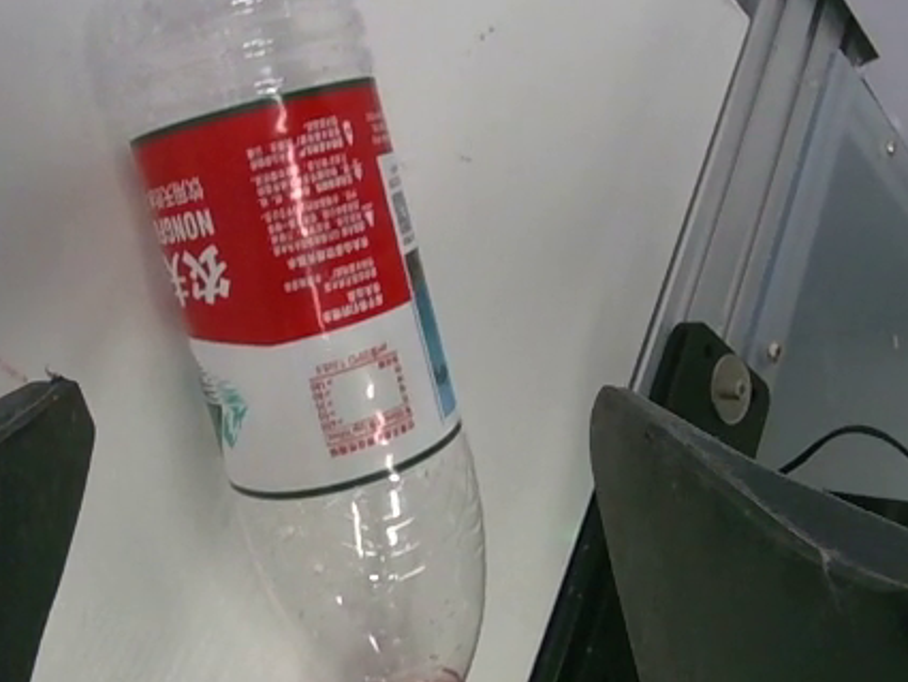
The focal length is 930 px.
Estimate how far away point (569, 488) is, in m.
0.346
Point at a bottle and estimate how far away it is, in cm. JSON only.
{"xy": [229, 58], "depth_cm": 20.8}
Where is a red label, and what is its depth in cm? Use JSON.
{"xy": [261, 176], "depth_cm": 20.4}
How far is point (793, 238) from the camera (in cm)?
44.7
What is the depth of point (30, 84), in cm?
23.1
